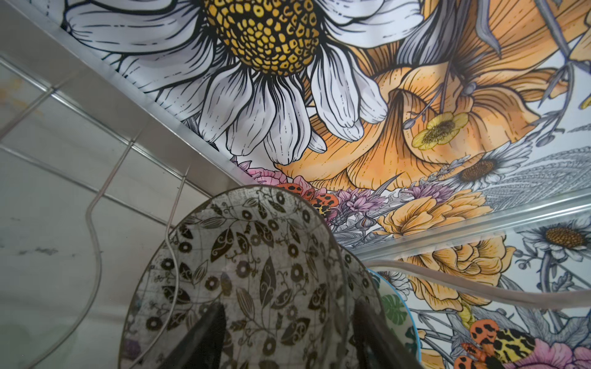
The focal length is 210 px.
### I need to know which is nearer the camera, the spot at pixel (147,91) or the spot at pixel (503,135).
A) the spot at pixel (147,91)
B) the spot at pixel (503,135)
A

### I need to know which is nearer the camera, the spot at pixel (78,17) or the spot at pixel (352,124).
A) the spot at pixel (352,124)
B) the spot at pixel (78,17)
B

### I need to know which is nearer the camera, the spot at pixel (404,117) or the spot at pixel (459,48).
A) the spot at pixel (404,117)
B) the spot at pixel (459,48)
B

